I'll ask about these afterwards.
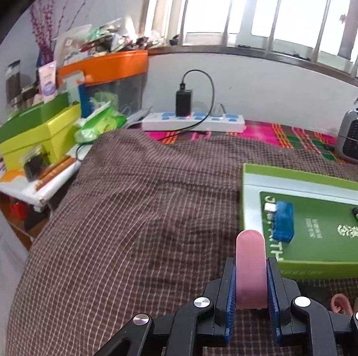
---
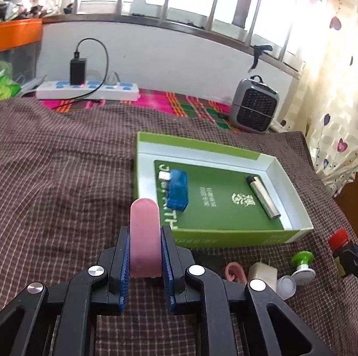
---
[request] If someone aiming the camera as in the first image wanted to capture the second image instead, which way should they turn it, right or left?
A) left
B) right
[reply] B
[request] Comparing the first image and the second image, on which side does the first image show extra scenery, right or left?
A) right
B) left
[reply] B
